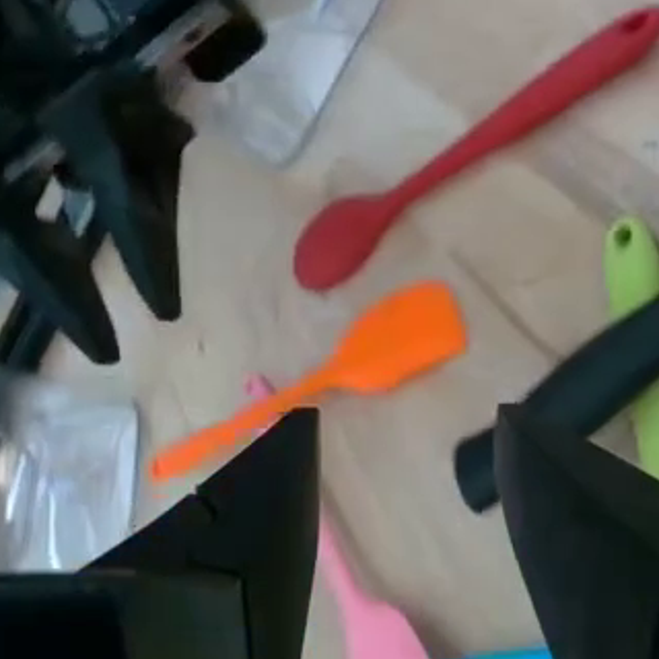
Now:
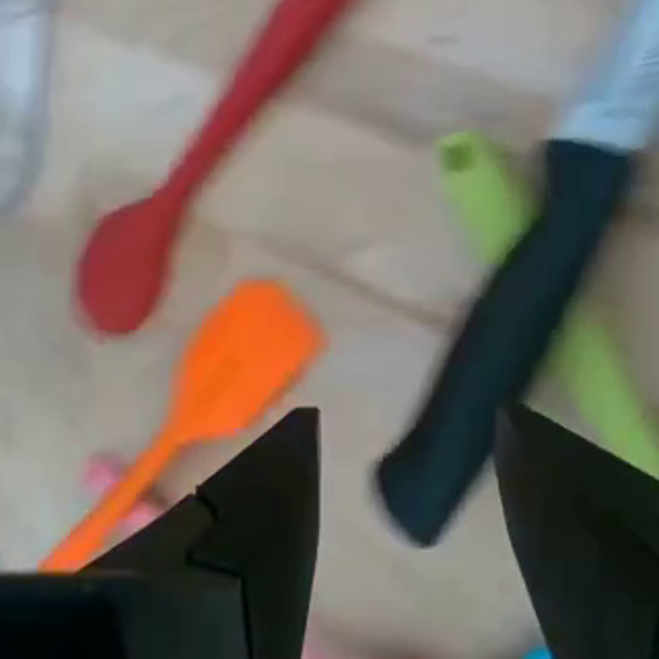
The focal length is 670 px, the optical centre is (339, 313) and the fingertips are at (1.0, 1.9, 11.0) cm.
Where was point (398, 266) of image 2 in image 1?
[544, 306]
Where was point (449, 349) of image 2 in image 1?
[548, 375]
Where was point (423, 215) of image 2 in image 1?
[579, 273]
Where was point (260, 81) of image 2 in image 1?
[498, 135]
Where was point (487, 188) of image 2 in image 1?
[635, 266]
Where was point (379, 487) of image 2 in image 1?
[455, 463]
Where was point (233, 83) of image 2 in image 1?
[477, 130]
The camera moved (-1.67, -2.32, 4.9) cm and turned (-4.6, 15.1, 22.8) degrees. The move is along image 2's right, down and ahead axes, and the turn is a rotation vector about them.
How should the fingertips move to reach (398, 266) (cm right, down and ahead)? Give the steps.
In image 1: (544, 306)
Lens distortion: small
Corrected for the turn = (544, 306) rotated by (4.6, -15.1, -22.8) degrees = (338, 212)
Shift in x = 338 − 398 = -60 px
Pixels from centre = 338 − 339 = -1 px
Depth = (focal length × move right − pixels from centre × move ahead) ÷ shift = (670 × (-1.67) − (-1) × 4.9) ÷ (-60) = (-1118.9 − (-4.9)) ÷ (-60) = -1114 ÷ (-60) = 18.6 cm
Right of the camera = (x − centre x) × depth ÷ focal length = (398 − 339) × 18.6 ÷ 670 = 1.6 cm
Down from the camera = (y − centre y) × depth ÷ focal length = (266 − 313) × 18.6 ÷ 670 = -1.3 cm
Offset = (right, down, depth) − fingertips = (1.6, -1.3, 18.6) − (1.0, 1.9, 11.0) = (0.6, -3.2, 7.6) cm
If I closed now, would that point be between the fingertips? no
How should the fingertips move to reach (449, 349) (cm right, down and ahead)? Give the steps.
In image 1: (548, 375)
Lens distortion: small
Corrected for the turn = (548, 375) rotated by (4.6, -15.1, -22.8) degrees = (366, 273)
Shift in x = 366 − 449 = -83 px
Pixels from centre = 366 − 339 = 27 px
Depth = (focal length × move right − pixels from centre × move ahead) ÷ shift = (670 × (-1.67) − 27 × 4.9) ÷ (-83) = (-1118.9 − 132.3) ÷ (-83) = -1251.2 ÷ (-83) = 15.1 cm
Right of the camera = (x − centre x) × depth ÷ focal length = (449 − 339) × 15.1 ÷ 670 = 2.5 cm
Down from the camera = (y − centre y) × depth ÷ focal length = (349 − 313) × 15.1 ÷ 670 = 0.8 cm
Offset = (right, down, depth) − fingertips = (2.5, 0.8, 15.1) − (1.0, 1.9, 11.0) = (1.5, -1.1, 4.1) cm
If I closed now, would that point be between the fingertips? no
